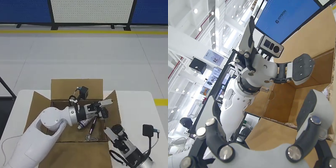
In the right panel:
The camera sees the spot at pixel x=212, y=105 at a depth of 103 millimetres.
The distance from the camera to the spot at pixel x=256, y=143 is 358 millimetres.
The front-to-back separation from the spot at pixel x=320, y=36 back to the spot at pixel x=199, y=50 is 3706 millimetres.
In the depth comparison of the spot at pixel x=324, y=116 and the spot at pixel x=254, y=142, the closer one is the spot at pixel x=324, y=116.
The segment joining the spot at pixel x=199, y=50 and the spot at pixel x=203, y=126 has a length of 4577 millimetres.
